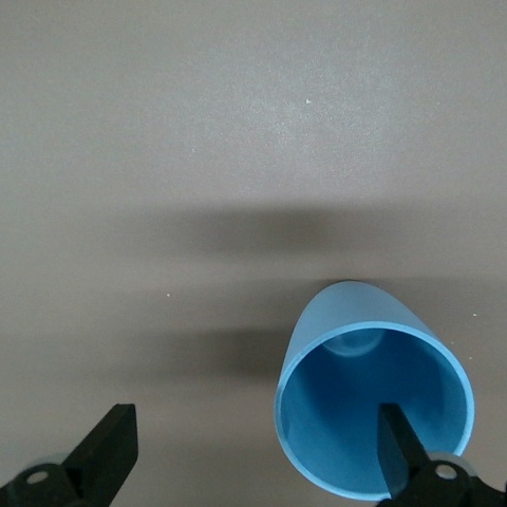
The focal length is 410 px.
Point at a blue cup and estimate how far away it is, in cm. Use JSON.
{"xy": [361, 353], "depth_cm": 27.3}
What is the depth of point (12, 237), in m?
0.26
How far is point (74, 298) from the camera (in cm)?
27.0
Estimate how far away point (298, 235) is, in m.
0.26
